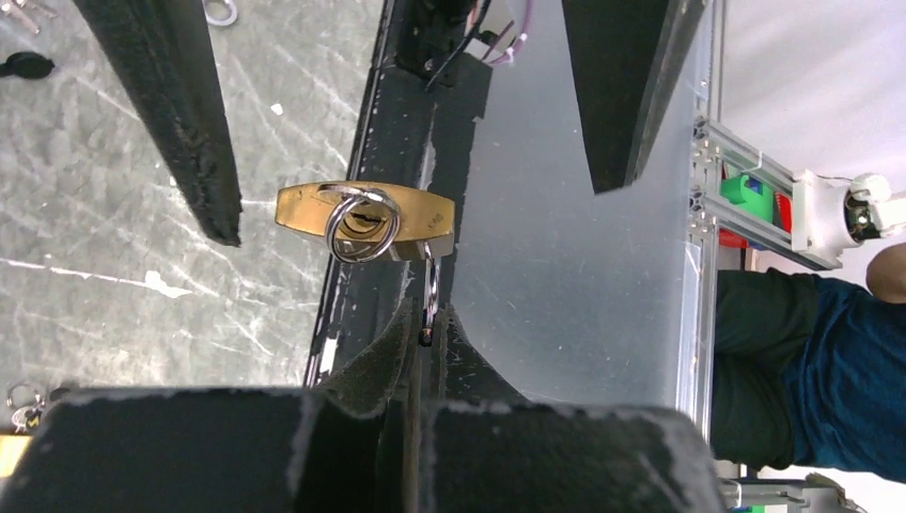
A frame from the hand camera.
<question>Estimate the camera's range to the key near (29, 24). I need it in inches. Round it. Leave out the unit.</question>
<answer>13</answer>
